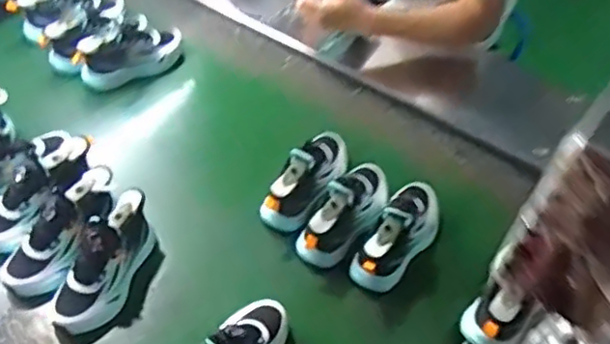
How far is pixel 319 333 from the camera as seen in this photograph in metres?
0.924

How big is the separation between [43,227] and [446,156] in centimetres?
68.4

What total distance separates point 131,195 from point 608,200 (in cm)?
76.5

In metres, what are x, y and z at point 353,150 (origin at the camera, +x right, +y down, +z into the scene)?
(0.087, -0.039, 1.135)

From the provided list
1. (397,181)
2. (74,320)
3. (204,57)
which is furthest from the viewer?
(204,57)

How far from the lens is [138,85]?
1207 mm

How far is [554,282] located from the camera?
0.977 ft

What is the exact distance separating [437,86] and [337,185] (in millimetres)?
471

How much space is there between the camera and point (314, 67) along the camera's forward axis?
1.280m

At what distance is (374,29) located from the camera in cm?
117.2

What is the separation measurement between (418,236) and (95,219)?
1.567 ft

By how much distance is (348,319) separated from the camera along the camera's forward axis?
0.934 metres

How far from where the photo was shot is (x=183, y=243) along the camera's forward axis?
0.988 meters

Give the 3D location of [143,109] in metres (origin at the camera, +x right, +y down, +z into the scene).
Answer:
(-0.320, -0.123, 1.220)

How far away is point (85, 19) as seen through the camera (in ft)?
3.832

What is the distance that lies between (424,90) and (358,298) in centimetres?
53.3

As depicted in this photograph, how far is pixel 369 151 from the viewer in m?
1.141

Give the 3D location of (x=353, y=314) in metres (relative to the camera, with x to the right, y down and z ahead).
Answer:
(0.071, 0.209, 0.936)

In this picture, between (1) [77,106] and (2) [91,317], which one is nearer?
(2) [91,317]

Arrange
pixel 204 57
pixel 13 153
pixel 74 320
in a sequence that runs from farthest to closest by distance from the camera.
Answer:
pixel 204 57 > pixel 13 153 > pixel 74 320

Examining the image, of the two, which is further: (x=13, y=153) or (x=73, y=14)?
(x=73, y=14)

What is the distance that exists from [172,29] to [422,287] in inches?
27.42

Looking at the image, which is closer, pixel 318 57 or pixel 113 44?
pixel 113 44
